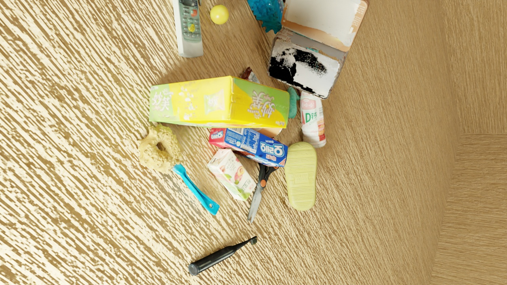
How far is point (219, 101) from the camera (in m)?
0.621
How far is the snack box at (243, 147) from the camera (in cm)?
83.6
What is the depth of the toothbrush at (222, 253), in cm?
81.3
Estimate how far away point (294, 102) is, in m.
1.000
